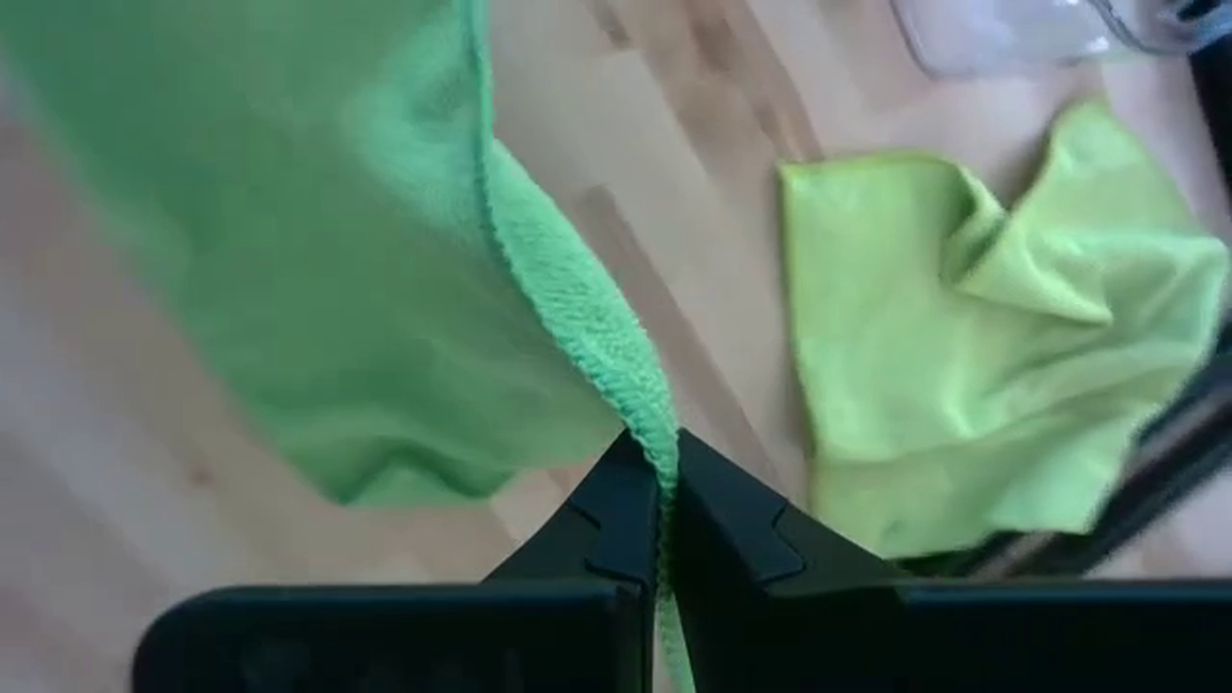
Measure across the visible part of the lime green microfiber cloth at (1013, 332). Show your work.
Physical span ~ 18.1 cm
Edge pixels: (993, 195), (1042, 529)
Apparent span = sqrt((1042 - 993)**2 + (529 - 195)**2) = 338 px
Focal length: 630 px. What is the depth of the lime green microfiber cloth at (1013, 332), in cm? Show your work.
Depth = focal length * physical span / apparent span = 630 * 18.1 / 338 = 33.7 cm
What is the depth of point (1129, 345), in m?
0.342
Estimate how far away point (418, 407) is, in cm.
28.0
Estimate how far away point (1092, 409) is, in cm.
34.7
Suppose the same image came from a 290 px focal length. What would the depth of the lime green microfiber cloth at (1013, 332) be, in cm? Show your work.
Depth = focal length * physical span / apparent span = 290 * 18.1 / 338 = 15.5 cm
